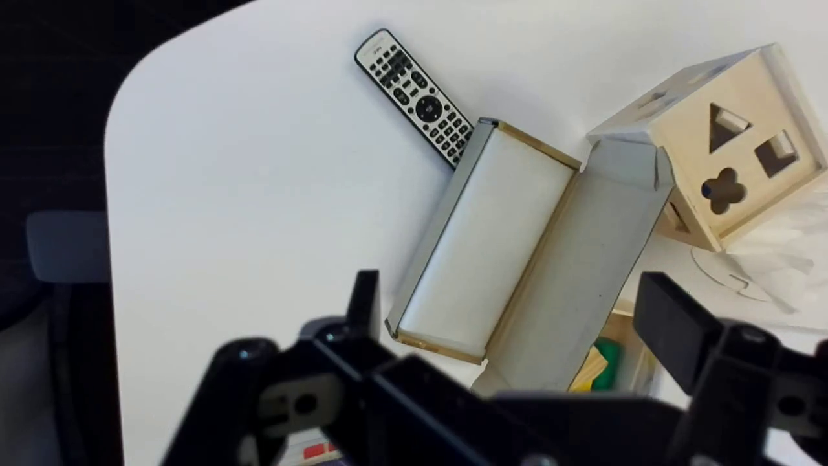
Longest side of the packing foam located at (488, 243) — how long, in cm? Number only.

24.6

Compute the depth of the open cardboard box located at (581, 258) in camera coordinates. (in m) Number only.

0.499

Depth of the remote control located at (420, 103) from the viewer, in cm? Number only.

53.8

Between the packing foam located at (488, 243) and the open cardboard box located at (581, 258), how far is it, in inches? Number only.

4.0

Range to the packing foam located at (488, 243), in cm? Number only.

53.6

